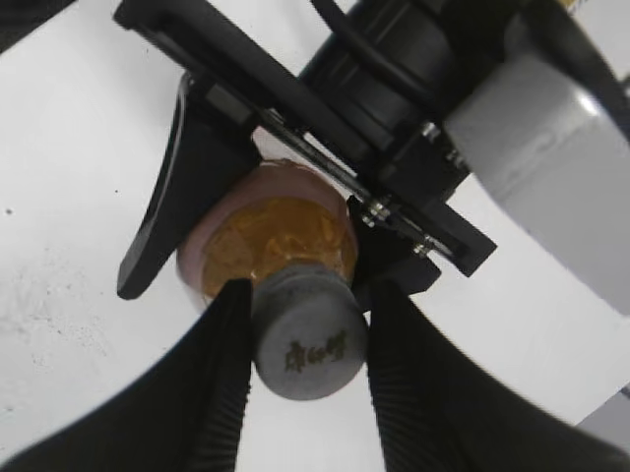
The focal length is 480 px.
The camera sees the point at (x=117, y=103) at a depth of 0.283 m.
Of the two, the point at (x=398, y=206) and the point at (x=52, y=175), the one nearest the camera is the point at (x=398, y=206).
The z-distance from the camera to the point at (x=72, y=75) is 0.272 m.
The picture puts the point at (x=586, y=225) at a depth of 0.087 m.
Depth-wise, of the point at (x=516, y=447) and the point at (x=45, y=168), the nearer is the point at (x=516, y=447).
